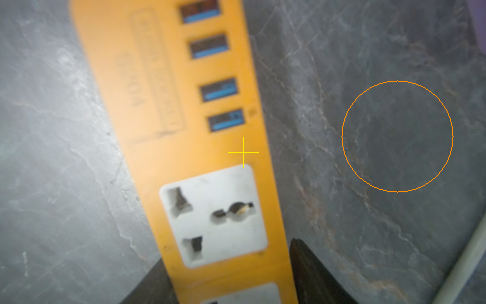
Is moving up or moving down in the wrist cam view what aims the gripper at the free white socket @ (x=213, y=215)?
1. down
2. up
2
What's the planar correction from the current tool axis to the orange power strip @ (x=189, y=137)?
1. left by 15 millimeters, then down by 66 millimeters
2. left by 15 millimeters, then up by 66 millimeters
2
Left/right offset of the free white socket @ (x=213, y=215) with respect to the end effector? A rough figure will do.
left by 8 millimeters
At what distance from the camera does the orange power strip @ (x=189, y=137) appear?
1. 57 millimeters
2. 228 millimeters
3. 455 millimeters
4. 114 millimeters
1
